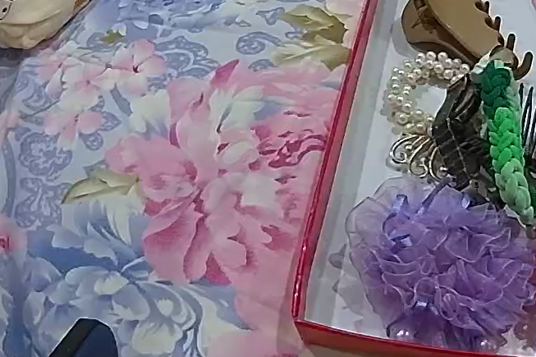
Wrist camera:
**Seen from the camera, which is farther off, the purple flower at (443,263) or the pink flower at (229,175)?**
pink flower

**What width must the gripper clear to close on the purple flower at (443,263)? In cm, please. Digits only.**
7.8

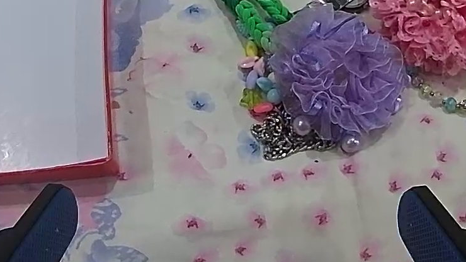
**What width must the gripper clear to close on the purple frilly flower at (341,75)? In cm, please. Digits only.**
8.3

